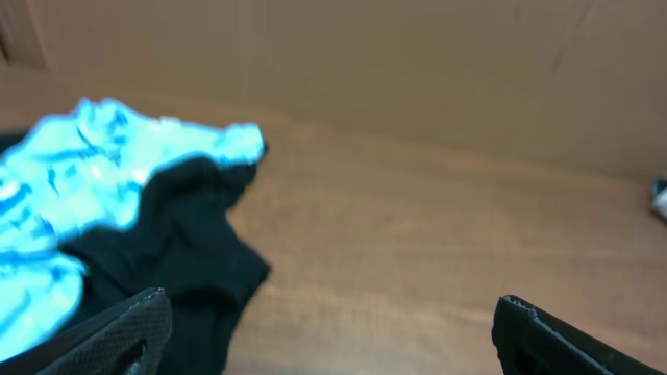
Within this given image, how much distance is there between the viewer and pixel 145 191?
299mm

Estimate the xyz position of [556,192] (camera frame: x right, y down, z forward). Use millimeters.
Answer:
(359, 6, 545)

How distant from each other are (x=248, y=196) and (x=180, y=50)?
1.022 feet

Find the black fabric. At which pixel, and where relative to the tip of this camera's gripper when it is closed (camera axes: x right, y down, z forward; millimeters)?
(198, 255), offset (-111, 22, 183)

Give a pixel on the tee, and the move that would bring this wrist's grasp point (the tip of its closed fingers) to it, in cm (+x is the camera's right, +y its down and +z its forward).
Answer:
[94, 178], offset (-21.7, -4.3, 20.9)

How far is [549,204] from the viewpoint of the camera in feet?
1.664

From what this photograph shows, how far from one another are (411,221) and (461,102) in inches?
11.17

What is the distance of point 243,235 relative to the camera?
1.082 ft

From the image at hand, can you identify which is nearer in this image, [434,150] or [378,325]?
[378,325]

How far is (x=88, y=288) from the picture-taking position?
0.234m

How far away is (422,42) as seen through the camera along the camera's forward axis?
0.521 metres

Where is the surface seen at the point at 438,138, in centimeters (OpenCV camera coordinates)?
(18.9, -9.2, 61.8)

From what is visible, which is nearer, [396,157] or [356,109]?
[396,157]

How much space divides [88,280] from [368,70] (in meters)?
0.465

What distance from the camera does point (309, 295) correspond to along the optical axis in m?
0.287

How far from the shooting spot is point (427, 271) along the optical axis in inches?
13.33

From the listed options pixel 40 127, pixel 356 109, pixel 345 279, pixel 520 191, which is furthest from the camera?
pixel 356 109

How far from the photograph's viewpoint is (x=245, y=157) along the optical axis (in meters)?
0.399

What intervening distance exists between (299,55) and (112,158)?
31.5cm
